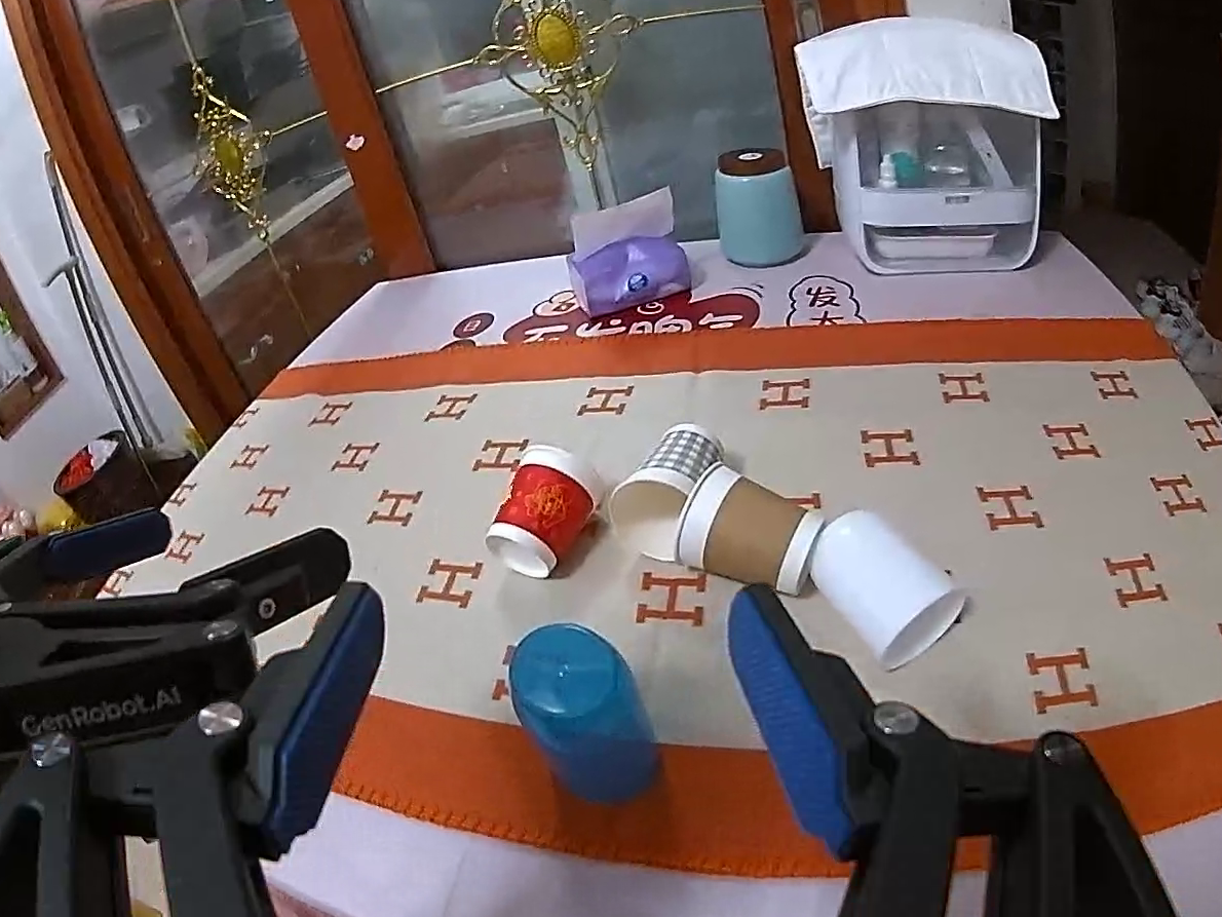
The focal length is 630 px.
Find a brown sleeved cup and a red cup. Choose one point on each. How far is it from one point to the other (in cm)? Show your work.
Brown sleeved cup: pixel (750, 530), depth ≈ 36.2 cm
Red cup: pixel (542, 510), depth ≈ 42.4 cm
Difference in the image plane ≈ 12.6 cm
Depth difference = 42.4 − 36.2 = 6.2 cm
Straight-line distance = √(difference in the image plane² + depth difference²) = √(12.6² + 6.2²) = 14.0 cm
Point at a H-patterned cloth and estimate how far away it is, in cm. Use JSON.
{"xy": [1015, 438], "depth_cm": 41.0}
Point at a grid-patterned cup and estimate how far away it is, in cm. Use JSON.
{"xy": [663, 489], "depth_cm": 39.4}
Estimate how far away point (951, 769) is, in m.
0.063
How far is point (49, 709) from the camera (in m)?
0.076
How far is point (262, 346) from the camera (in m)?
1.367
